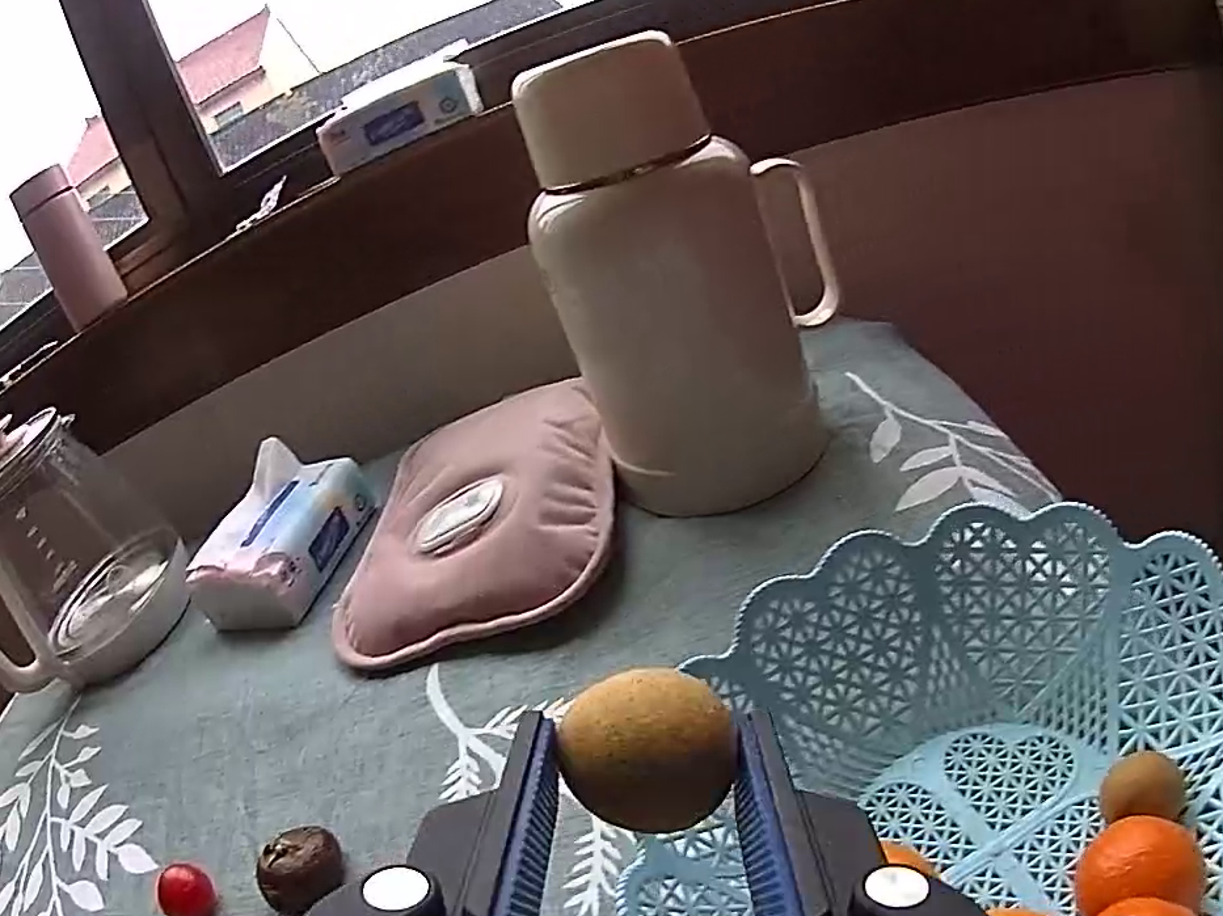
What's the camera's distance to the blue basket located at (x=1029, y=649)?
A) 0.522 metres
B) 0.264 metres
B) 0.264 metres
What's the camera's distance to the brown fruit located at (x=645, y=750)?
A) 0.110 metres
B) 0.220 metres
A) 0.110 metres
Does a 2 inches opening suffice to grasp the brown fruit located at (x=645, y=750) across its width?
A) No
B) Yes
B) Yes
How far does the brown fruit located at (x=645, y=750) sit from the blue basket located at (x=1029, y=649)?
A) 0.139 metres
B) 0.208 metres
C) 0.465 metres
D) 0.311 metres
B) 0.208 metres
